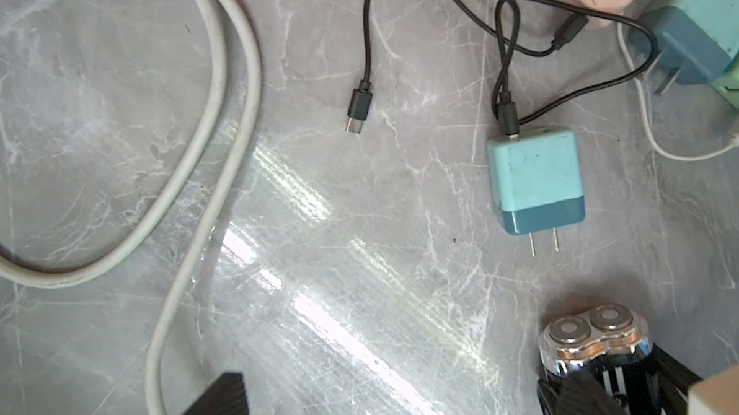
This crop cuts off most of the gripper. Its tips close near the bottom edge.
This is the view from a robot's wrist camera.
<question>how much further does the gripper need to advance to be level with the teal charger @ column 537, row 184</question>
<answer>11.5cm</answer>
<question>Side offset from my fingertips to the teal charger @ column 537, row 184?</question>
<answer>right 6.4cm</answer>
